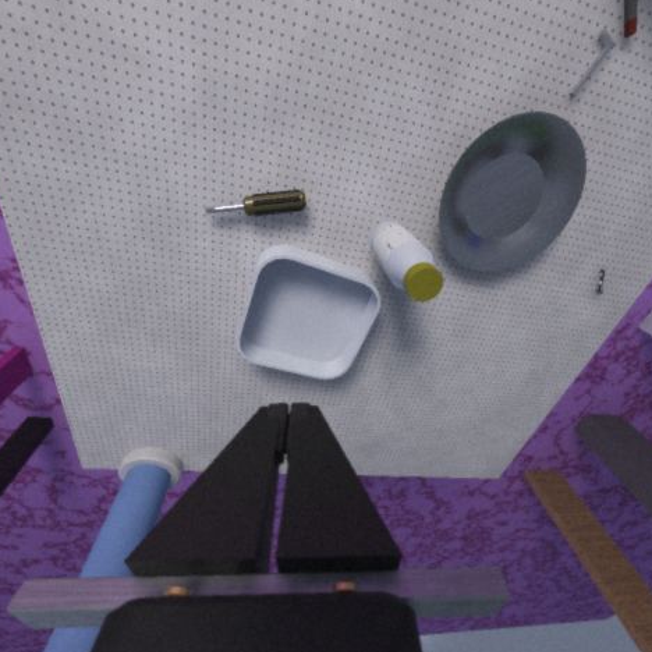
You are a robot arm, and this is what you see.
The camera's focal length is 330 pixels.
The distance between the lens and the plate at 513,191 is 35.1 centimetres.
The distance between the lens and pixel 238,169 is 32.1 centimetres.
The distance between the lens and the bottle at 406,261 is 28.0 centimetres.
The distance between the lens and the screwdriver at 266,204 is 32.1 centimetres.
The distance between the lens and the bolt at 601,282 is 41.8 centimetres.
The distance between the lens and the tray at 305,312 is 40.4 centimetres.
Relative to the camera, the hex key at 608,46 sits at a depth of 29.3 centimetres.
